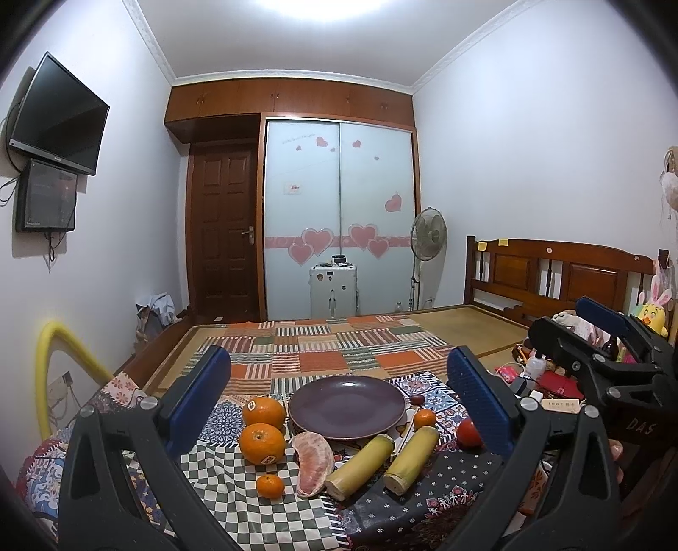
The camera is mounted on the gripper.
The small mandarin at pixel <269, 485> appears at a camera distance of 0.21 meters.
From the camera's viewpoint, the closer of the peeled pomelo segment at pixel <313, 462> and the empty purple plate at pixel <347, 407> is the peeled pomelo segment.
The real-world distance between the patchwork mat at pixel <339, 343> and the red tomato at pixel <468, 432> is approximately 0.93 meters.
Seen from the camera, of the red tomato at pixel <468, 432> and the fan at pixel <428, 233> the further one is the fan.
